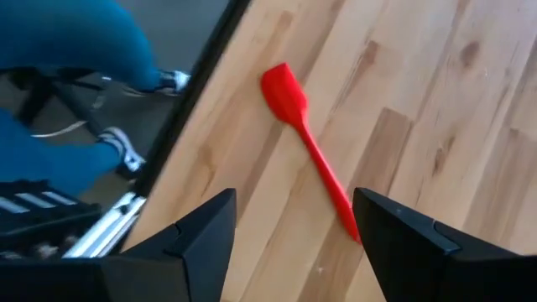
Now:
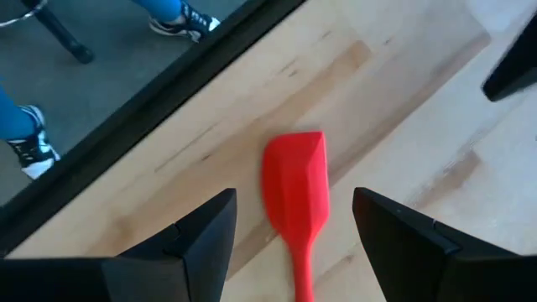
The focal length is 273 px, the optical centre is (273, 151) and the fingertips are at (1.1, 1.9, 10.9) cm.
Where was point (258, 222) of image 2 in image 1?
[272, 122]
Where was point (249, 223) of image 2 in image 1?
[268, 124]
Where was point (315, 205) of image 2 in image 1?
[298, 98]
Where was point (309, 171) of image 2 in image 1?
[287, 84]
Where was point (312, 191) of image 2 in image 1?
[293, 94]
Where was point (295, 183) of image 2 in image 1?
[283, 93]
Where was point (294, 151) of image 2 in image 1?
[275, 77]
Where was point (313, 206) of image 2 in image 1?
[297, 99]
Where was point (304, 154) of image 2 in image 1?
[281, 77]
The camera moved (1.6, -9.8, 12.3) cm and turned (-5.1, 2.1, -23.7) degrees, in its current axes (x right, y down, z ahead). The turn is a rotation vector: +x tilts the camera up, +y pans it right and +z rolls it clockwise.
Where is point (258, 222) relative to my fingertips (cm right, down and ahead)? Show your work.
Same point in image 1: (272, 122)
Lens distortion: small
Without the rotation = (272, 122) rotated by (5.1, -2.1, 23.7) degrees = (279, 98)
Disparity in y = 98 - 222 = -124 px
Pixels from centre = 98 - 151 = -53 px
Depth = (focal length · move down - pixels from centre · move ahead) / disparity = (273 · (-9.8) - (-53) · 12.3) / (-124) = (-2675.4 - (-651.9)) / (-124) = -2023.5 / (-124) = 16.3 cm
Right of the camera = (x - centre x) · depth / focal length = (258 - 273) · 16.3 / 273 = -0.9 cm
Down from the camera = (y - centre y) · depth / focal length = (222 - 151) · 16.3 / 273 = 4.2 cm
From the fingertips = (right, down, depth) - fingertips = (-0.9, 4.2, 16.3) - (1.1, 1.9, 10.9) = (-2.0, 2.3, 5.4) cm
Is that point where the fingertips would close? no
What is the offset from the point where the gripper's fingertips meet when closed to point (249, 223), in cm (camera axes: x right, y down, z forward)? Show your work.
Same point in image 1: (268, 124)
Lens distortion: small
Without the rotation = (268, 124) rotated by (5.1, -2.1, 23.7) degrees = (275, 98)
Disparity in y = 98 - 223 = -125 px
Pixels from centre = 98 - 151 = -53 px
Depth = (focal length · move down - pixels from centre · move ahead) / disparity = (273 · (-9.8) - (-53) · 12.3) / (-125) = (-2675.4 - (-651.9)) / (-125) = -2023.5 / (-125) = 16.2 cm
Right of the camera = (x - centre x) · depth / focal length = (249 - 273) · 16.2 / 273 = -1.4 cm
Down from the camera = (y - centre y) · depth / focal length = (223 - 151) · 16.2 / 273 = 4.3 cm
From the fingertips = (right, down, depth) - fingertips = (-1.4, 4.3, 16.2) - (1.1, 1.9, 10.9) = (-2.5, 2.4, 5.3) cm
Is that point where the fingertips would close? no
